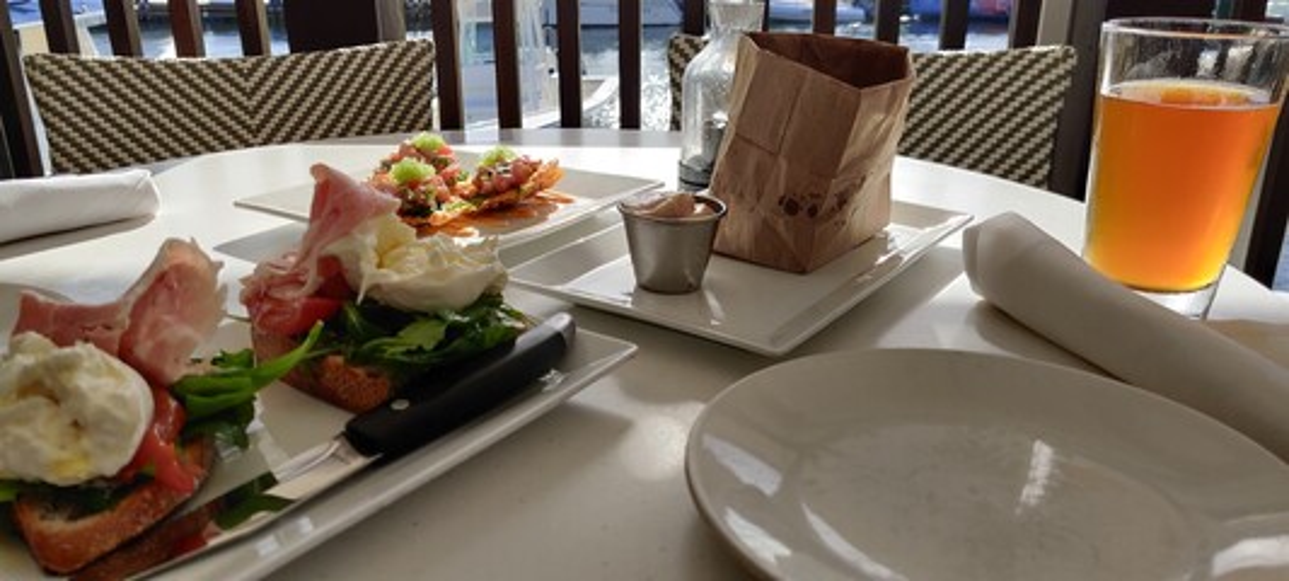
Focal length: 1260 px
Q: The brown paper bag at x=808, y=146 length? Reply in plain English.
A: In real life, the brown paper bag at x=808, y=146 is about 129 millimetres long.
Q: Which sits further from the lens, the toast with egg at x=100, y=528 or the brown paper bag at x=808, y=146? Reply in plain English.
A: Depth comparison of the brown paper bag at x=808, y=146 and the toast with egg at x=100, y=528: the farther is the brown paper bag.
Q: Give your best guess for how wide the food on plate at x=376, y=298 is. Reply in plain English.
A: The real-world width of the food on plate at x=376, y=298 is close to 89 millimetres.
Q: what is distance of the prosciutto slice at x=141, y=315 to the camera
Reply in plain English.
A: The distance from the camera to the prosciutto slice at x=141, y=315 is 453 millimetres.
Q: What is the longest measurement of the appetizer plate at x=738, y=284? Reply in plain English.
A: End to end, the appetizer plate at x=738, y=284 spans about 240 millimetres.
Q: how wide the brown paper bag at x=808, y=146 is? Reply in plain English.
A: To grasp the brown paper bag at x=808, y=146, the gripper must open about 89 millimetres.
